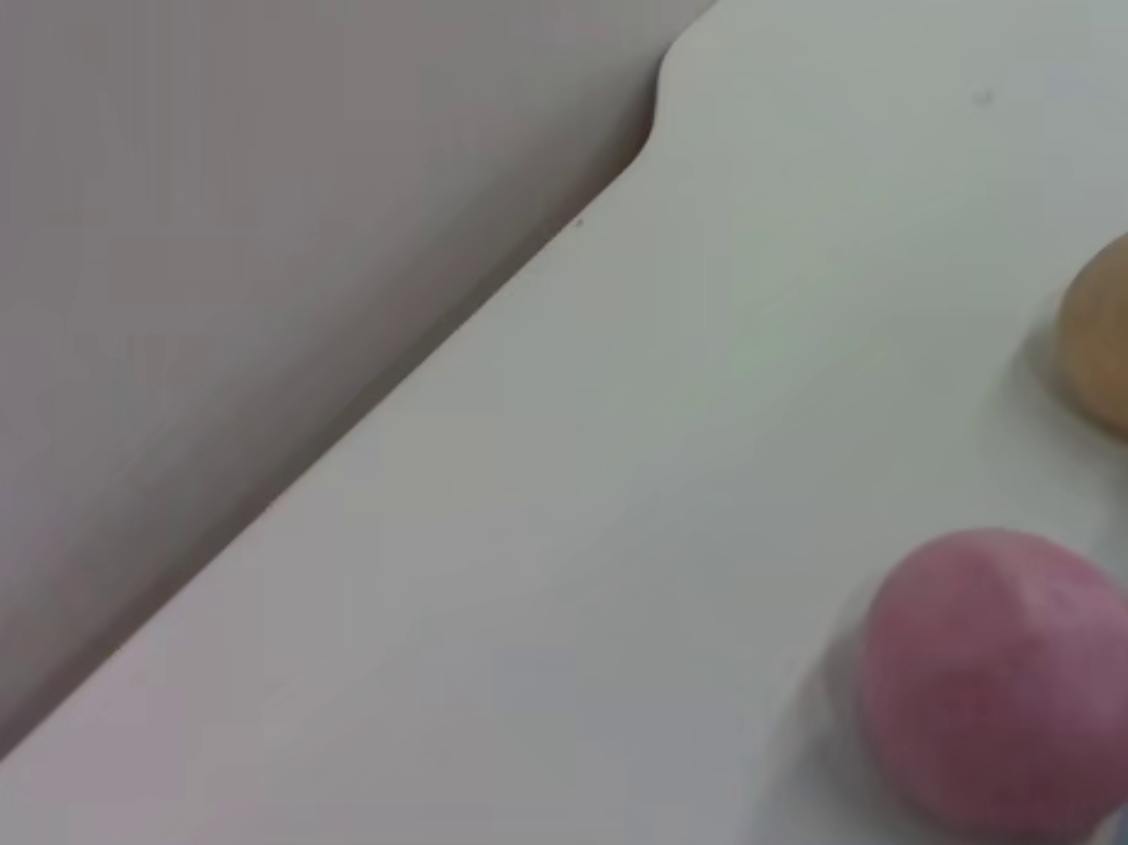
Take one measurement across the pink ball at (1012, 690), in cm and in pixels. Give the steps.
True span ≈ 6.2 cm
Edge pixels: (1012, 533), (1012, 836)
Span in the image = 836 - 533 = 303 px
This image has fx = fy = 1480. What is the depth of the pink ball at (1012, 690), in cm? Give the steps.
Distance = focal length · true span / span in the image = 1480 · 6.2 / 303 = 30.3 cm
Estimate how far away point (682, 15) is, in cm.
49.7
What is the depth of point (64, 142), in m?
0.306
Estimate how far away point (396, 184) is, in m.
0.406
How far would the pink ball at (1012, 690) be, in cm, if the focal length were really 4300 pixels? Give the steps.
Distance = focal length · true span / span in the image = 4300 · 6.2 / 303 = 88.0 cm
